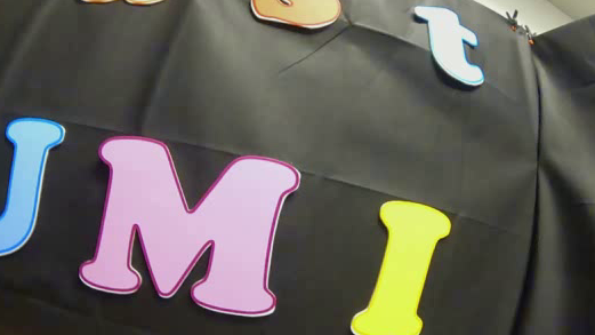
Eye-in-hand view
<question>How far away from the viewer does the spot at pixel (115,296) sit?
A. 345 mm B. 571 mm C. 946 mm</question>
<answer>B</answer>
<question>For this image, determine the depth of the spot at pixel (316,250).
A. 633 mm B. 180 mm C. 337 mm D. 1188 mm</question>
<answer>A</answer>
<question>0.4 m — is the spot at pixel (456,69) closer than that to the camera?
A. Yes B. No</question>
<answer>B</answer>
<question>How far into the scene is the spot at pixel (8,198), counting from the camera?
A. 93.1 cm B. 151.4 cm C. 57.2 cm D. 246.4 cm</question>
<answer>C</answer>
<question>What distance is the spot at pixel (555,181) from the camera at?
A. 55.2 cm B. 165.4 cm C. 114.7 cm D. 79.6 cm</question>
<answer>D</answer>
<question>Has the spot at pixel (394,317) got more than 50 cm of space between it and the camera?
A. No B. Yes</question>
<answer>B</answer>
